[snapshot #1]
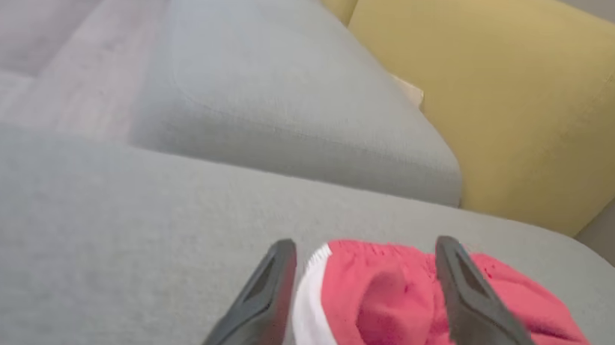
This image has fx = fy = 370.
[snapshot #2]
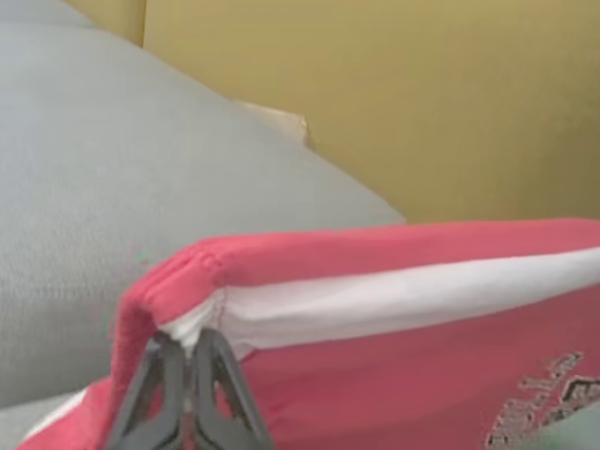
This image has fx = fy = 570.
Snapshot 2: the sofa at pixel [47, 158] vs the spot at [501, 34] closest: the sofa at pixel [47, 158]
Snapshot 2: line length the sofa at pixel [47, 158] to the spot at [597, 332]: 562 mm
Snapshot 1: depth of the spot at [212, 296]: 207 mm
